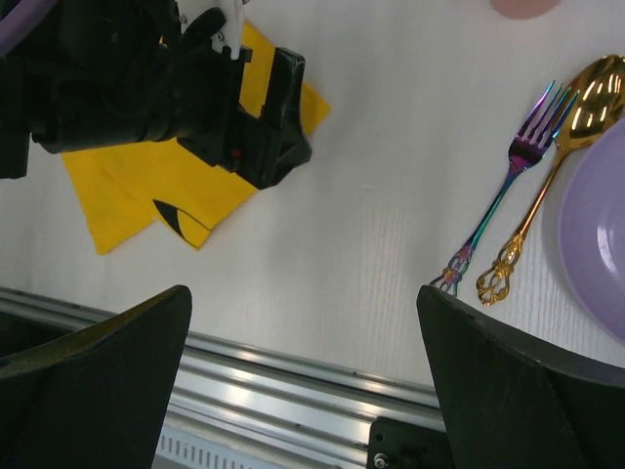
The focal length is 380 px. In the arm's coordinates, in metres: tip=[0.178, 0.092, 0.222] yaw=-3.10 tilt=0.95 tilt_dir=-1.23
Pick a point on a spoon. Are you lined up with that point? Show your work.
Spoon: at (598, 107)
Spot straight below the gripper: (395, 264)
Gap right in the image ≈ 0.151 m
Gap up in the image ≈ 0.117 m
Image right, in the arm's axes = (cos(yaw), sin(yaw)) = (cos(-3.10), sin(-3.10)) = (-0.999, -0.042)
Image up, in the arm's axes = (-sin(yaw), cos(yaw)) = (0.042, -0.999)
Move = gap right × image right + gap up × image up = 0.151 × (-0.999, -0.042) + 0.117 × (0.042, -0.999) = (-0.146, -0.123) m
New position = tip + move = (0.178, 0.092) + (-0.146, -0.123) = (0.032, -0.031) m
Distance to move = √((-0.146)² + (-0.123)²) = 0.191 m
Lined up (within 0.02 m)? 0.191 ≥ 0.02, so no
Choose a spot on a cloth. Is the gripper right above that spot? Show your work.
Cloth: at (129, 186)
Spot straight below the gripper: (395, 264)
Gap right in the image ≈ -0.323 m
Gap up in the image ≈ 0.087 m
Image right, in the arm's axes = (cos(yaw), sin(yaw)) = (cos(-3.10), sin(-3.10)) = (-0.999, -0.042)
Image up, in the arm's axes = (-sin(yaw), cos(yaw)) = (0.042, -0.999)
Move = gap right × image right + gap up × image up = -0.323 × (-0.999, -0.042) + 0.087 × (0.042, -0.999) = (0.326, -0.073) m
New position = tip + move = (0.178, 0.092) + (0.326, -0.073) = (0.504, 0.019) m
Distance to move = √(0.326² + (-0.073)²) = 0.334 m
Lined up (within 0.02 m)? 0.334 ≥ 0.02, so no
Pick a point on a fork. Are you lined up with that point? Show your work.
Fork: at (528, 149)
Spot straight below the gripper: (395, 264)
Gap right in the image ≈ 0.108 m
Gap up in the image ≈ 0.095 m
Image right, in the arm's axes = (cos(yaw), sin(yaw)) = (cos(-3.10), sin(-3.10)) = (-0.999, -0.042)
Image up, in the arm's axes = (-sin(yaw), cos(yaw)) = (0.042, -0.999)
Move = gap right × image right + gap up × image up = 0.108 × (-0.999, -0.042) + 0.095 × (0.042, -0.999) = (-0.104, -0.099) m
New position = tip + move = (0.178, 0.092) + (-0.104, -0.099) = (0.074, -0.007) m
Distance to move = √((-0.104)² + (-0.099)²) = 0.144 m
Lined up (within 0.02 m)? 0.144 ≥ 0.02, so no
